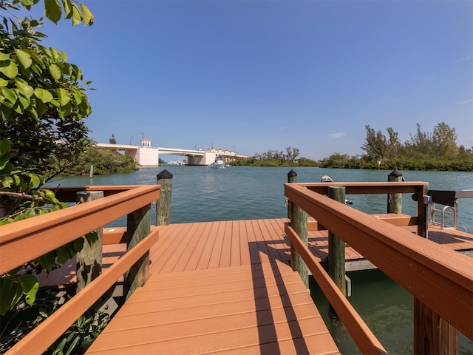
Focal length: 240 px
Query: The wooden railing rail seen at (400, 255) and the wooden handrail seen at (367, 187): which is further from the camera?
Result: The wooden handrail
Query: What would a ruler say the wooden handrail seen at (367, 187) is, lengthwise? Round it.
Result: 1.5 m
Query: What's the grasp width for the wooden handrail seen at (367, 187)? Round it.
Result: 0.1 m
